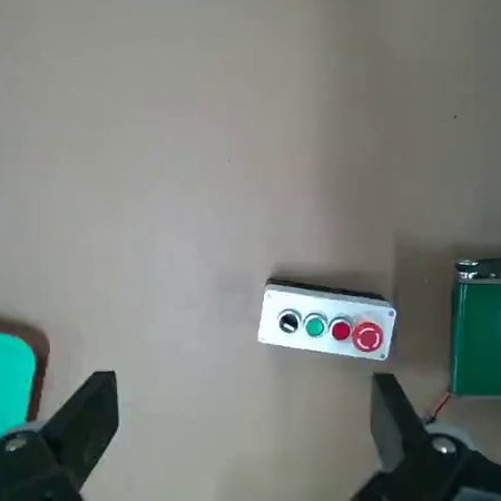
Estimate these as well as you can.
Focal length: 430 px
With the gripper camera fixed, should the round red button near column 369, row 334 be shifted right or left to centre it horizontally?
left

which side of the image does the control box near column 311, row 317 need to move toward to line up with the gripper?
left

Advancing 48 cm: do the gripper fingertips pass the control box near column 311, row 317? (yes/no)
yes

